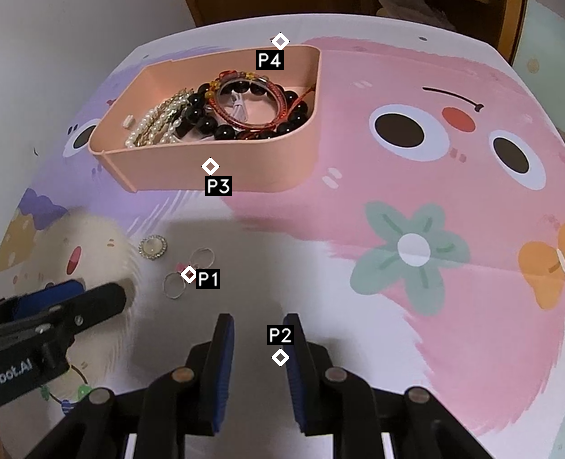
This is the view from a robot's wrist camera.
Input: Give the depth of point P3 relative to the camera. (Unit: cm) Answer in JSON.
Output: {"answer_cm": 16.6}
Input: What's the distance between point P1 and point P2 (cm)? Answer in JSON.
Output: {"answer_cm": 7.5}
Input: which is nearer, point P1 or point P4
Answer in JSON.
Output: {"answer": "point P1"}
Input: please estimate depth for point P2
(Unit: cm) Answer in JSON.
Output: {"answer_cm": 13.2}
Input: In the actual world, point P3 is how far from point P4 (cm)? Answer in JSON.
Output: {"answer_cm": 25.8}
